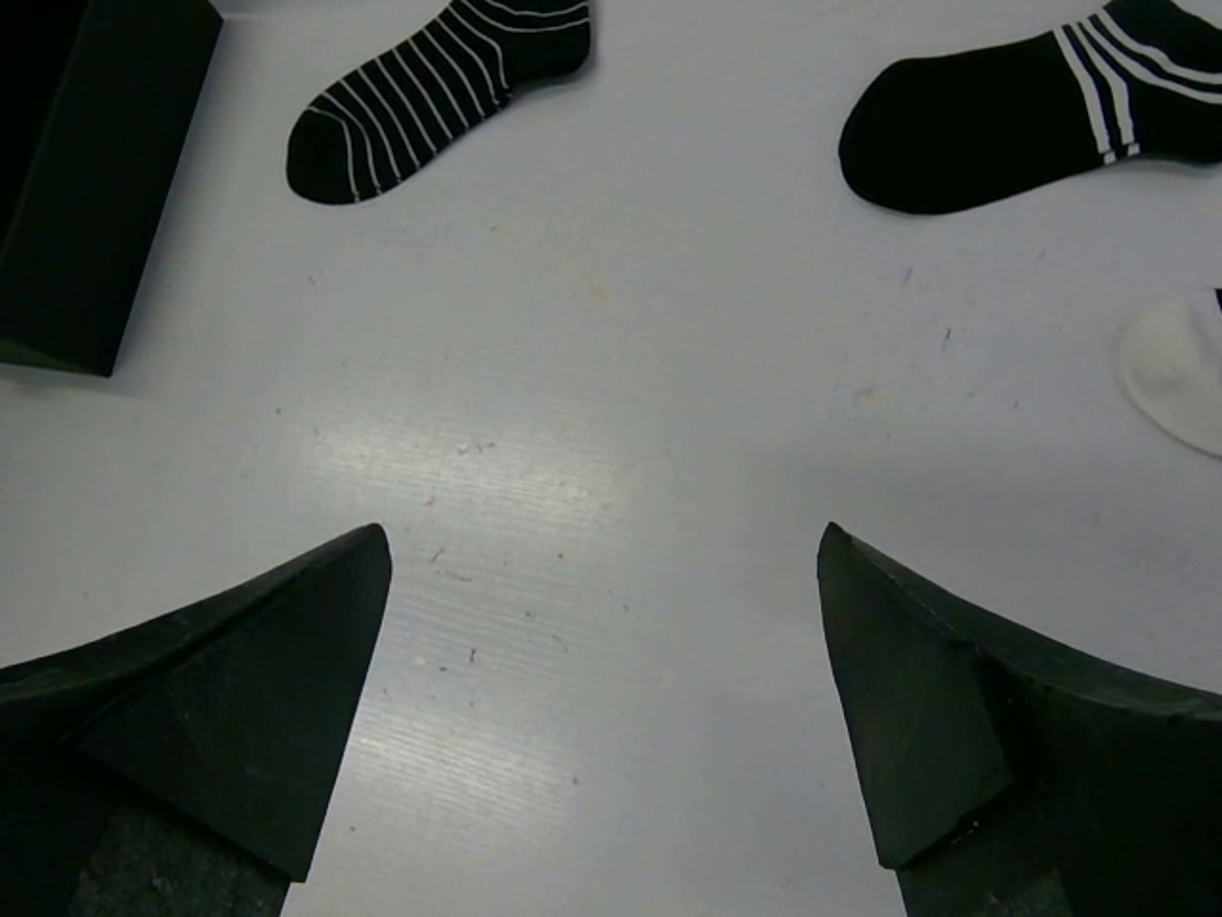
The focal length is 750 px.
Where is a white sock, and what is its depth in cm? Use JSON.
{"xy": [1184, 373], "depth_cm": 32.9}
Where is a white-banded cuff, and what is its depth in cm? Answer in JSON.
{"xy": [1154, 69], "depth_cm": 35.7}
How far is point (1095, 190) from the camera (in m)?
0.357
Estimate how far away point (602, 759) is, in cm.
33.9
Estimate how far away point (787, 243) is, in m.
0.377
